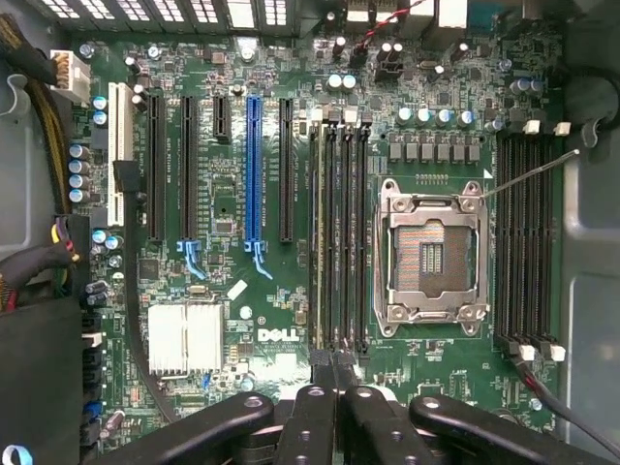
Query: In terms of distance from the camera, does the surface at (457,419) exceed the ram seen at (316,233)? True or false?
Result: False.
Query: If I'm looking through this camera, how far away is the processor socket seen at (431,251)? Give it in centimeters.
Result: 24.9 cm.
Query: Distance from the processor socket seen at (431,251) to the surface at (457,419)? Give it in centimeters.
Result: 16.6 cm.
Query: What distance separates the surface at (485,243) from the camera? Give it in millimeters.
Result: 252 mm.
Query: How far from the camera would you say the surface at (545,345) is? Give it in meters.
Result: 0.237 m.
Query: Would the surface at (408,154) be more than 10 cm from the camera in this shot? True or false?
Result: True.
